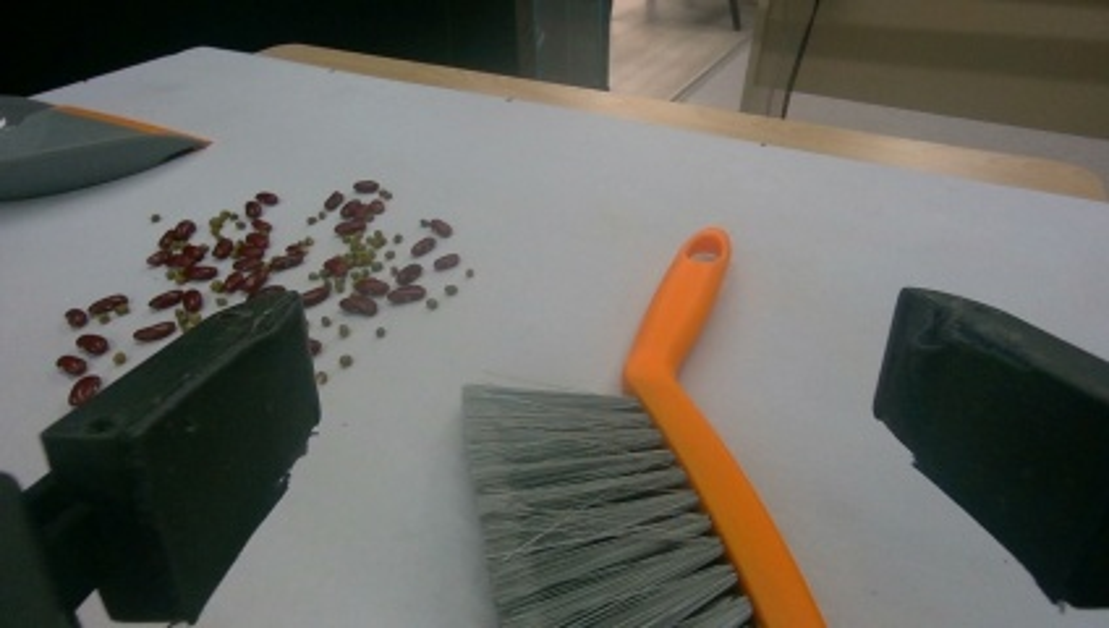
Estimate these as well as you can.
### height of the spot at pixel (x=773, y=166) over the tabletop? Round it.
0 cm

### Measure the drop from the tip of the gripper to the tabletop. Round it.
9 cm

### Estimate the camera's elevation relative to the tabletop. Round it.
16 cm

